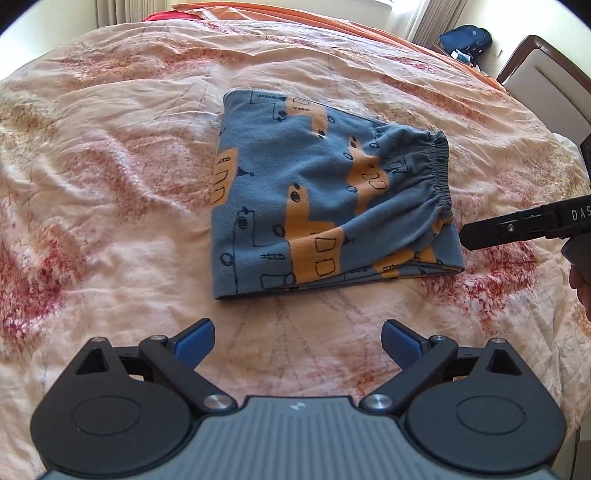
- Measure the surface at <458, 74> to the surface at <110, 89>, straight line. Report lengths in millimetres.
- roughly 908 mm
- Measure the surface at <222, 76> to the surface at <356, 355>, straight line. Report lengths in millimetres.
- roughly 366 mm
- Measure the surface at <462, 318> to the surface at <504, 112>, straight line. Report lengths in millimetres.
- roughly 599 mm
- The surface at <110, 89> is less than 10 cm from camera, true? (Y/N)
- N
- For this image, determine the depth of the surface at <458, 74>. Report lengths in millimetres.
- roughly 612 mm
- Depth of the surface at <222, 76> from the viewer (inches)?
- roughly 12.0 in
